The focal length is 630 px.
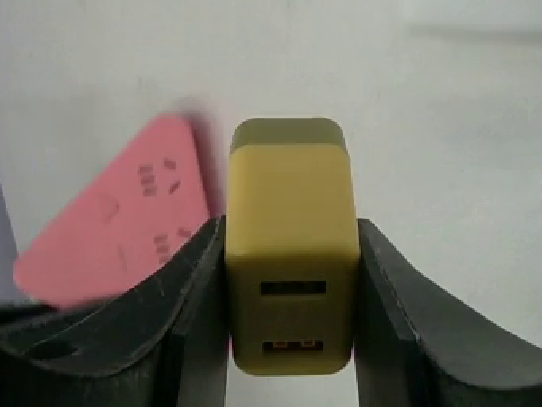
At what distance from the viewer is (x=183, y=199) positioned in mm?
354

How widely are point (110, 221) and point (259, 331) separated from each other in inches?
9.52

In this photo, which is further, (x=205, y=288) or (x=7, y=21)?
(x=7, y=21)

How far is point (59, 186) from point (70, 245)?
23.4cm

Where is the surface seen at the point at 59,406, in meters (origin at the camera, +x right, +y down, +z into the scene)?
(-0.016, 0.015, 0.048)

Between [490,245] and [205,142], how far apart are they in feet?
0.616

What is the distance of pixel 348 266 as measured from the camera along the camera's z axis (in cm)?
11.8

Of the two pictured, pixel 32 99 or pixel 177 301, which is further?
pixel 32 99

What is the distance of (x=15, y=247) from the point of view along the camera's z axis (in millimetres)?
753

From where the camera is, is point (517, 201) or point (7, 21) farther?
point (7, 21)

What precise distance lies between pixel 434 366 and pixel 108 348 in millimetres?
37

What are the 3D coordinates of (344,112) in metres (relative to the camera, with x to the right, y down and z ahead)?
(0.034, -0.042, 0.285)

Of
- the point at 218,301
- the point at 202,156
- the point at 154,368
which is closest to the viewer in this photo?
the point at 154,368

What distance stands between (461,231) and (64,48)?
0.355 metres

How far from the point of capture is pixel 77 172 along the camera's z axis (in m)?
0.531

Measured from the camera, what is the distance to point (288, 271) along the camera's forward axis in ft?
0.390

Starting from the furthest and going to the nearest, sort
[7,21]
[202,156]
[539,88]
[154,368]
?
1. [7,21]
2. [202,156]
3. [539,88]
4. [154,368]

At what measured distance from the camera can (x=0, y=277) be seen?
2.445 feet

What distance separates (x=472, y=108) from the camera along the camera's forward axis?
234 mm

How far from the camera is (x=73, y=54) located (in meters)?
0.475

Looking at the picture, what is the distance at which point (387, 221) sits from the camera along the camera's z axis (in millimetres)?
285

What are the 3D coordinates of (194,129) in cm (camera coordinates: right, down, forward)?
(-4.6, -4.5, 38.1)

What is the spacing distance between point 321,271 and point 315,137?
37 millimetres
